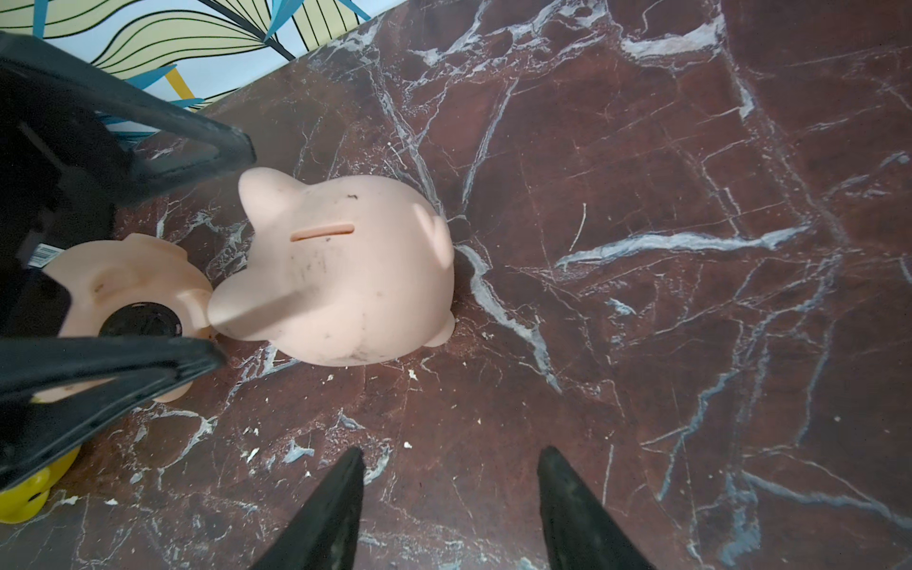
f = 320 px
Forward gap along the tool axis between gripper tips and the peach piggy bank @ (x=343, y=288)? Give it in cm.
6.2 centimeters
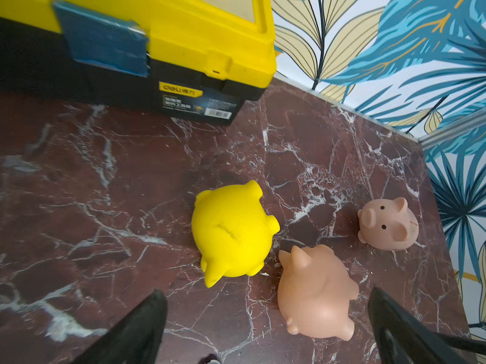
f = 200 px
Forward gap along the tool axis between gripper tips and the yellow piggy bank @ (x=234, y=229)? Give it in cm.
12.7 centimeters
